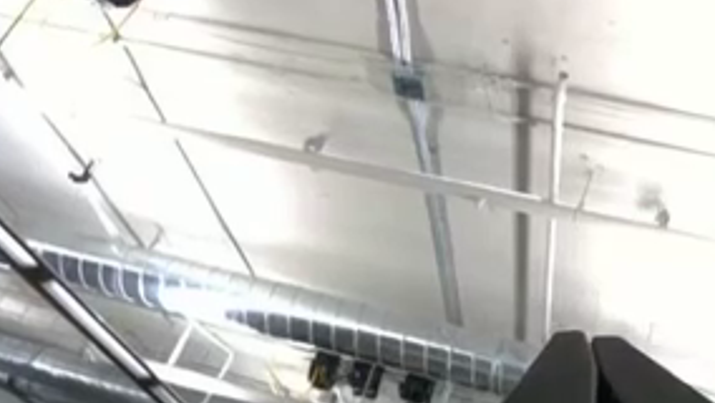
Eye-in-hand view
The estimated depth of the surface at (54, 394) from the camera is 597.6cm.
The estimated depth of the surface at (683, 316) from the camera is 337.4cm.
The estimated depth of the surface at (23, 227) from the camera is 519.9cm.
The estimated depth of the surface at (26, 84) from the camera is 400.1cm.
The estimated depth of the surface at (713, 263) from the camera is 302.2cm.
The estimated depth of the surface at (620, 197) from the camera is 296.5cm.
